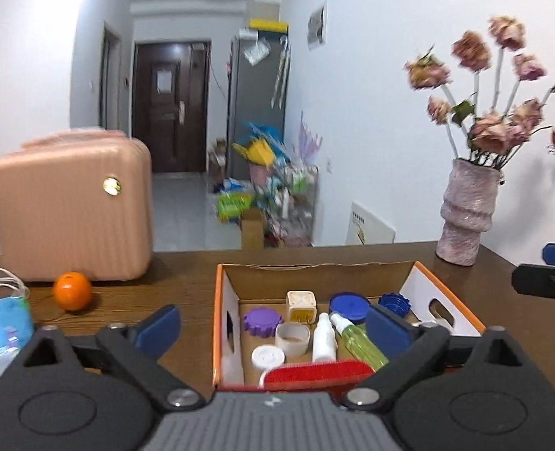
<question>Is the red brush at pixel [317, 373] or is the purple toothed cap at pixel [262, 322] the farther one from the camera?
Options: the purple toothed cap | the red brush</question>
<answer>the purple toothed cap</answer>
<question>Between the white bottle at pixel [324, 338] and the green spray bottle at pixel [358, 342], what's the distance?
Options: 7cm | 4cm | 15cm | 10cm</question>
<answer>4cm</answer>
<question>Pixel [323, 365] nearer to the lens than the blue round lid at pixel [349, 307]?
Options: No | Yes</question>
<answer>Yes</answer>
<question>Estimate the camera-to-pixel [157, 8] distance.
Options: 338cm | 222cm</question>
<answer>338cm</answer>
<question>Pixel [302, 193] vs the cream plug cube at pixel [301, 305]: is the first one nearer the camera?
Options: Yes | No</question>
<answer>No</answer>
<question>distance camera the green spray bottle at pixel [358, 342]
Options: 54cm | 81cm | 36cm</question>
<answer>36cm</answer>
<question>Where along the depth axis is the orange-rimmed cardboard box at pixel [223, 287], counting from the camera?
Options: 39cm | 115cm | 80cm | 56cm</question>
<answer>39cm</answer>
